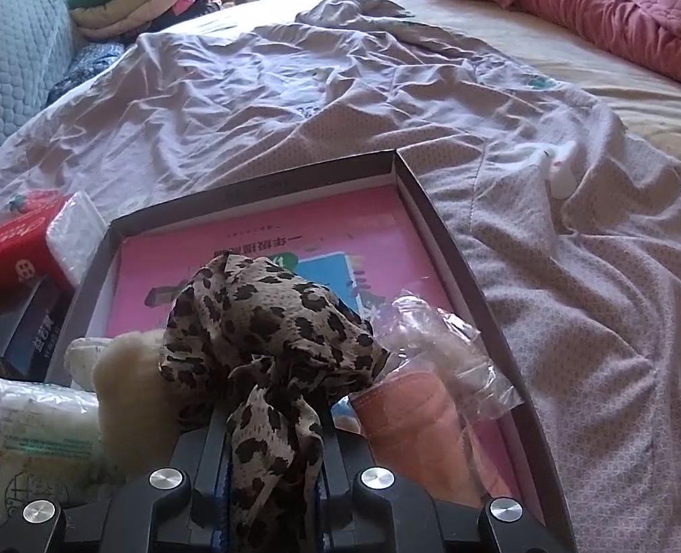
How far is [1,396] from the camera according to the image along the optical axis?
0.330ft

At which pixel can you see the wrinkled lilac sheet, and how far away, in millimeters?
(417,97), 434 millimeters

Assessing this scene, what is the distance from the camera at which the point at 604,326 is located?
18.5 centimetres

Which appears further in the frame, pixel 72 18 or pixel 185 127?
pixel 72 18

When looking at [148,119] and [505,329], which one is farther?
[148,119]

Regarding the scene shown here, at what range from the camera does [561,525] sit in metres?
0.11

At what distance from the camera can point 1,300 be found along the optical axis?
21.1cm

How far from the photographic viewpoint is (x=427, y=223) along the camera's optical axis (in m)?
0.25

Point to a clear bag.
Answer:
(444, 348)

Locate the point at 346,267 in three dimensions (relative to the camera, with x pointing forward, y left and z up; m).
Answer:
(0.255, -0.004, 0.006)

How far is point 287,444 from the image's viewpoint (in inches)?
3.38

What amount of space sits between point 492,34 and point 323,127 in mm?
484

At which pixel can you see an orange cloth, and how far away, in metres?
(410,423), 0.118 metres

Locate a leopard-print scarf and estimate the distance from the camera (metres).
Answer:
(261, 328), 0.102 metres

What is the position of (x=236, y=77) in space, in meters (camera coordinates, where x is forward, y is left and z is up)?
(0.595, 0.154, 0.317)

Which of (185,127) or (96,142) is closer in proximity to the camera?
(185,127)

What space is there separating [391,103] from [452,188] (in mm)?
175

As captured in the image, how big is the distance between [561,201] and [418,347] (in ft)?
0.59

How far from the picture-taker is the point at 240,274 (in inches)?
4.62

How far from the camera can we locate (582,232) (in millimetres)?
252

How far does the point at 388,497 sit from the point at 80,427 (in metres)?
0.11
